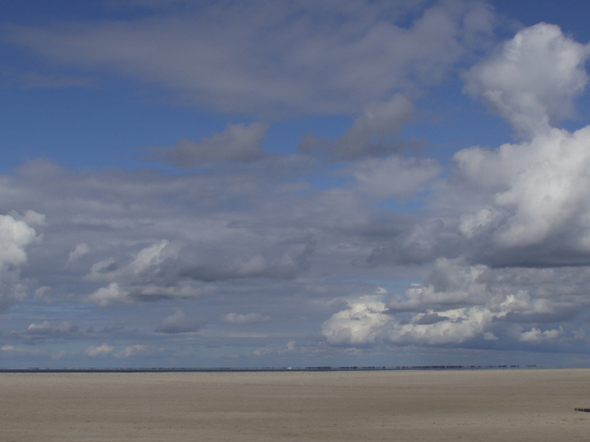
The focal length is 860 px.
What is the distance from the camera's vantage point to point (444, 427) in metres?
26.2

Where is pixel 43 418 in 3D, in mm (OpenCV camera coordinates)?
(-8750, 6891, 30606)

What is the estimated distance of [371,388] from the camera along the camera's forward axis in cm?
6190

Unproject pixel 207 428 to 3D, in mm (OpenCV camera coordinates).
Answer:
(-2640, 6303, 26583)

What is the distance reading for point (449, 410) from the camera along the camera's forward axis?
34.6 m

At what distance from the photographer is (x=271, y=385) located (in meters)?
67.9

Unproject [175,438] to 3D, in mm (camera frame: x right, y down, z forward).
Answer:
(-3128, 5722, 22966)

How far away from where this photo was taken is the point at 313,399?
1776 inches

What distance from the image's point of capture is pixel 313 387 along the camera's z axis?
63420 mm

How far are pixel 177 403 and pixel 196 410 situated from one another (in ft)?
16.1

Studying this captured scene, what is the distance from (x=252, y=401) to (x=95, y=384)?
33719mm

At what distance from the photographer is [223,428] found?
2667cm

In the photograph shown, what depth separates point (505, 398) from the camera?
43.9 m

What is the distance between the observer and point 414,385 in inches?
2668
